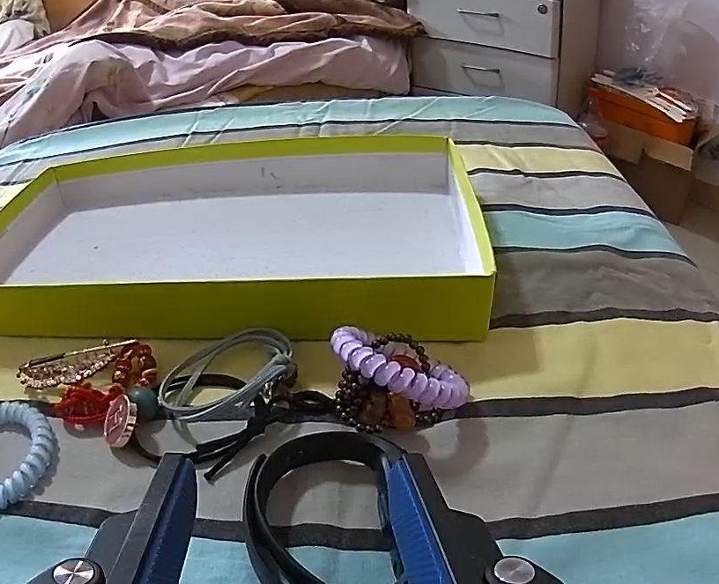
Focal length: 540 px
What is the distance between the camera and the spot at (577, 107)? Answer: 1287 millimeters
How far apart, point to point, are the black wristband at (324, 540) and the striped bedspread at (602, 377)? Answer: 131 millimeters
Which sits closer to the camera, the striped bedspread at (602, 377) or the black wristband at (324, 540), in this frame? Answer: the black wristband
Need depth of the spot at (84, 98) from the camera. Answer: 766 millimeters
